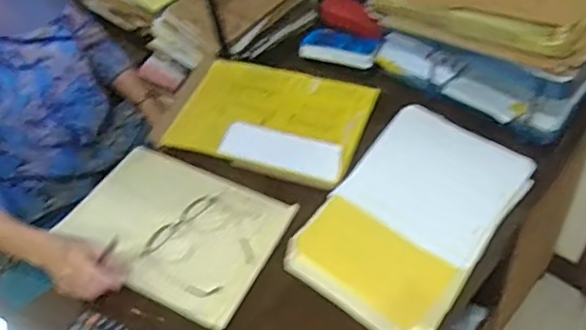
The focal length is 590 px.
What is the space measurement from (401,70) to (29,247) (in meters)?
0.654

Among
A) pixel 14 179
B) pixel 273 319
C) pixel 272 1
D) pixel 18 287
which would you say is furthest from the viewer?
pixel 272 1

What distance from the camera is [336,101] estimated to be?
41.05 inches

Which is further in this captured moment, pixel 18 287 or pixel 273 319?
pixel 18 287

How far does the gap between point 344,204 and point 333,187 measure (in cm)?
5.2

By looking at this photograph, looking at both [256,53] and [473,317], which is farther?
[256,53]

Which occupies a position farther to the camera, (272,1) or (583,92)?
(272,1)

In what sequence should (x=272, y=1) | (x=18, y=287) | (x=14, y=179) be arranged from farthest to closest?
(x=272, y=1) → (x=14, y=179) → (x=18, y=287)

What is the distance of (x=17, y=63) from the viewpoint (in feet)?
3.196

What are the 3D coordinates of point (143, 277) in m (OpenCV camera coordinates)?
(-0.210, 0.159, 0.859)

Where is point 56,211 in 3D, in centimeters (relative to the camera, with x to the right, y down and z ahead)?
(-42.7, 8.3, 110.4)

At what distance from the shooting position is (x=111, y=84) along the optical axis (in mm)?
1196

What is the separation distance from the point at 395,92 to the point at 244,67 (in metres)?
0.292

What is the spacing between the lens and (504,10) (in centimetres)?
91.2

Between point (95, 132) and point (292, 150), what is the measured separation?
41.7cm

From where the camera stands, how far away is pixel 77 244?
0.838 metres

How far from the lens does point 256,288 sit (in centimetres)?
83.6

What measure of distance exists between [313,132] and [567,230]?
0.753 metres

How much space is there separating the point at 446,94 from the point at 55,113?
683 millimetres

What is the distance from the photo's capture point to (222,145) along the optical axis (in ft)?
3.239

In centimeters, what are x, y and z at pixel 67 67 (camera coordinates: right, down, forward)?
(-40.6, -17.7, 108.6)

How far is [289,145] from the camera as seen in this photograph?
0.968 m

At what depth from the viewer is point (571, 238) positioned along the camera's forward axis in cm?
137.1
